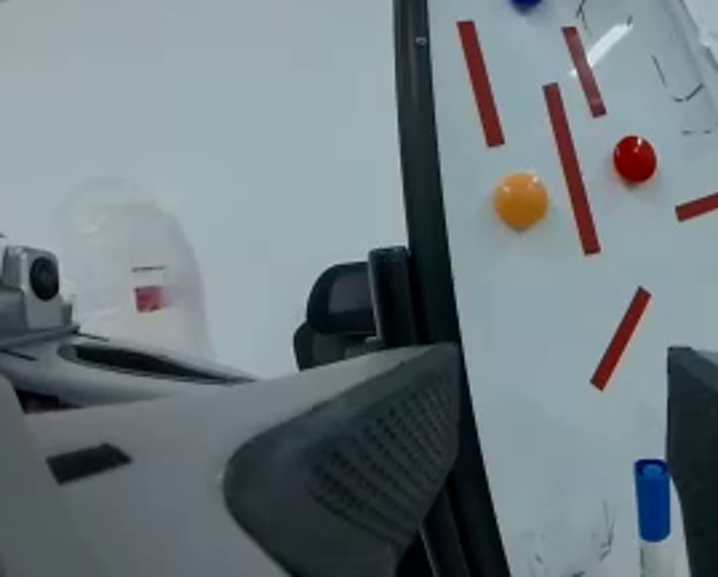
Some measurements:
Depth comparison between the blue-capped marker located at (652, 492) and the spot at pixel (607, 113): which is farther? spot at pixel (607, 113)
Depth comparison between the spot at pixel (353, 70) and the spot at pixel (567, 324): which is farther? spot at pixel (353, 70)
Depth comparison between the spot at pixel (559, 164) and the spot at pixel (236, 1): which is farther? spot at pixel (236, 1)
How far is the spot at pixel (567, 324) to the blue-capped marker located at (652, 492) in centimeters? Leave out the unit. 9.7
